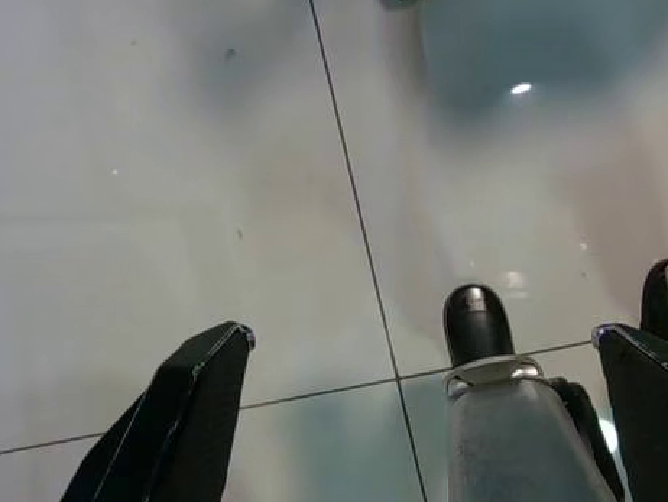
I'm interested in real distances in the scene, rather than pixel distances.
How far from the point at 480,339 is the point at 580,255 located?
13.3 cm

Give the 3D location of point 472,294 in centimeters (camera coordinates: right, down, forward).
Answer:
(14.3, 4.5, 59.8)

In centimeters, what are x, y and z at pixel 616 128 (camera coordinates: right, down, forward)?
(28.2, -12.3, 56.6)

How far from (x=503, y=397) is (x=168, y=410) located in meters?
0.244

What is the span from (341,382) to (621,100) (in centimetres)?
40.9

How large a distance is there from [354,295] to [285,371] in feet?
0.375

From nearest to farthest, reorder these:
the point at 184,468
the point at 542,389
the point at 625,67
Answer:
the point at 184,468
the point at 542,389
the point at 625,67

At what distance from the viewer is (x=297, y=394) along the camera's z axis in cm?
65.0

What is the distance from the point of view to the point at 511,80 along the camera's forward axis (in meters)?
0.581

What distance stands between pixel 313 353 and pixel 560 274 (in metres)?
0.275

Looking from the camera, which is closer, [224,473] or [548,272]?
[224,473]

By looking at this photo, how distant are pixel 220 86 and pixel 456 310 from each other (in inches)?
13.44

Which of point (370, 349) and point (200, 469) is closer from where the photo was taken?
point (200, 469)

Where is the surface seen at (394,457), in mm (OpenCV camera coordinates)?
(66, 226, 634)

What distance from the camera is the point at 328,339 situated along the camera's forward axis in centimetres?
63.8

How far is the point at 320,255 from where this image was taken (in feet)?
2.076

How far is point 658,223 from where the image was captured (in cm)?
56.5

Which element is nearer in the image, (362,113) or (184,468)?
(184,468)

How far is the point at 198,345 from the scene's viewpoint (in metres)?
0.099

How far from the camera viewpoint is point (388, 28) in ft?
1.967

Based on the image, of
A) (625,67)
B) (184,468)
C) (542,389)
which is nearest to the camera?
(184,468)

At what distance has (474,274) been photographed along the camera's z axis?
0.604 m

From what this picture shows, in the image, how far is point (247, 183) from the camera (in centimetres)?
64.1
